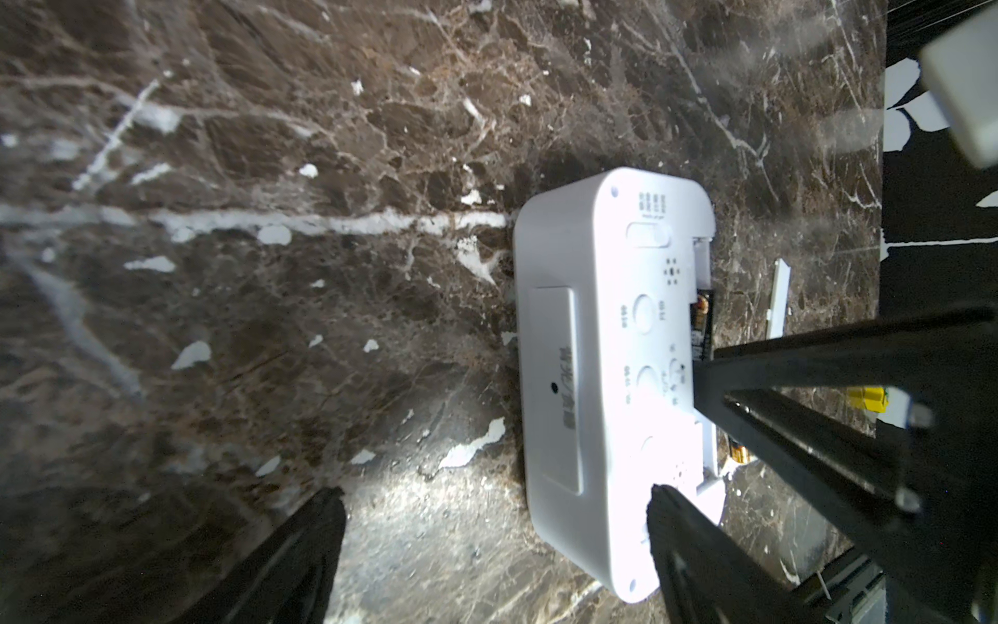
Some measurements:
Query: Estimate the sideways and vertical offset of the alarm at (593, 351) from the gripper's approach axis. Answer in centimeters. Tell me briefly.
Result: You'd move 3.2 centimeters to the right and 2.7 centimeters up.
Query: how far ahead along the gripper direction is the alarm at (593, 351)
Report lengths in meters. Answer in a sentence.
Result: Moving straight along its axis, the tool tip reaches the level of the alarm at (593, 351) after 0.028 meters.
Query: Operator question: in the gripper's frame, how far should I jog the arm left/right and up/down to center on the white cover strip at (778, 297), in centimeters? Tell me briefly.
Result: Go 24.0 centimeters to the right and 3.9 centimeters down.
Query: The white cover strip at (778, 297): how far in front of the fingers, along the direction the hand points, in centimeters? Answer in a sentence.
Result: The approach depth from the fingertips to the white cover strip at (778, 297) is about 19.8 centimeters.
